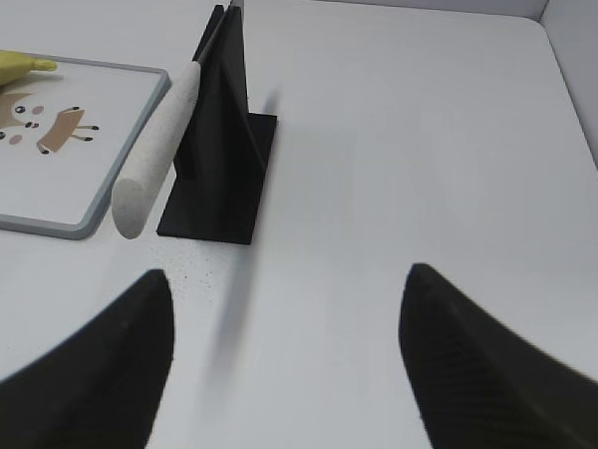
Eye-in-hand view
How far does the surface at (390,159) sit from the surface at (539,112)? 183 millimeters
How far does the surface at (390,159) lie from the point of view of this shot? 468 millimeters
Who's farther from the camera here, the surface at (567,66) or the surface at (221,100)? the surface at (567,66)
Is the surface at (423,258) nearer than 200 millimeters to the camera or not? no
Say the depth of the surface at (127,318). 91 millimeters
